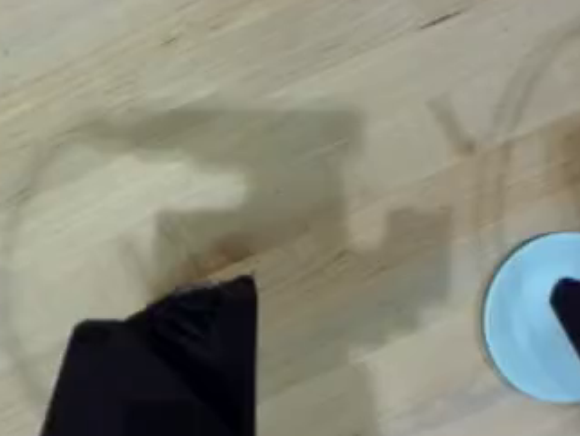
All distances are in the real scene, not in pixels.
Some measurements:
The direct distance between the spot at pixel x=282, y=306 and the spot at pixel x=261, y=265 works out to 3.1 cm.
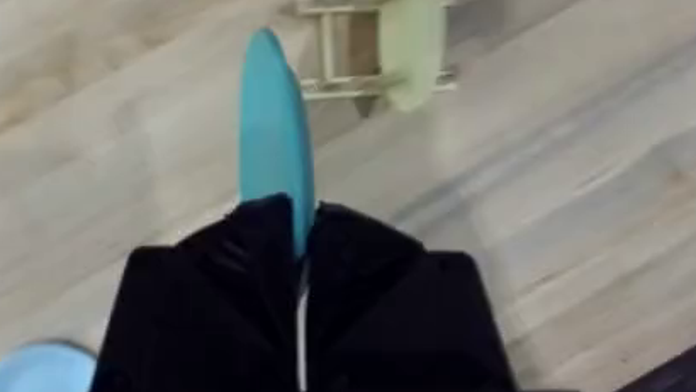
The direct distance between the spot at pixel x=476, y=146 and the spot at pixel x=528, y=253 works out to 10.2 cm.
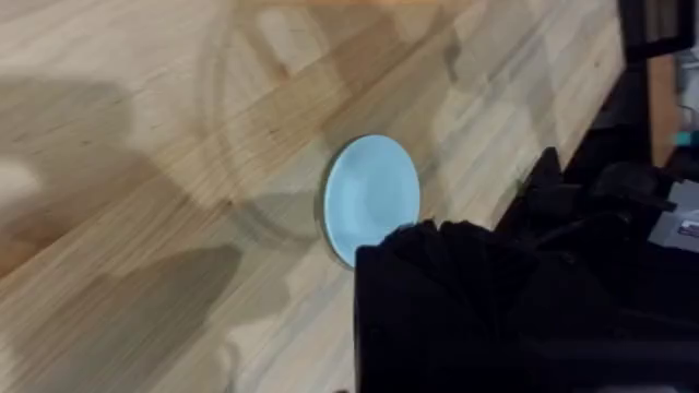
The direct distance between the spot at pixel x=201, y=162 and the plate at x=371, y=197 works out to 14.7 cm.
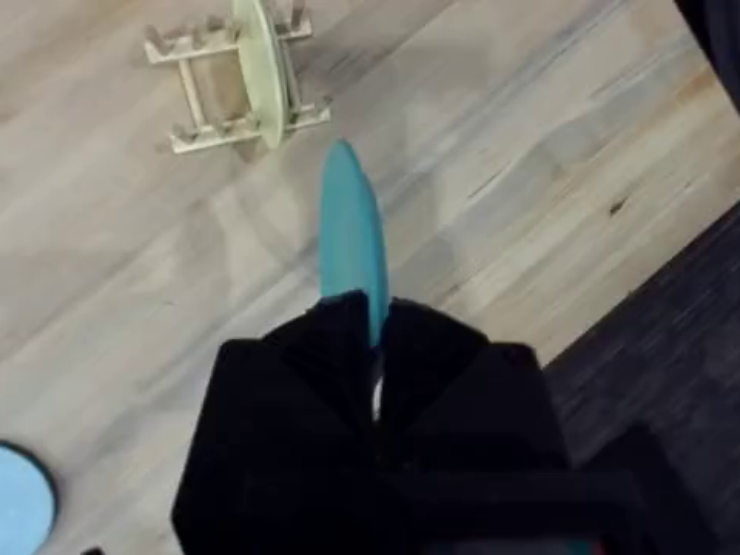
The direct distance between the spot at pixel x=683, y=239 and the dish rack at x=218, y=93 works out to 44.7 cm.
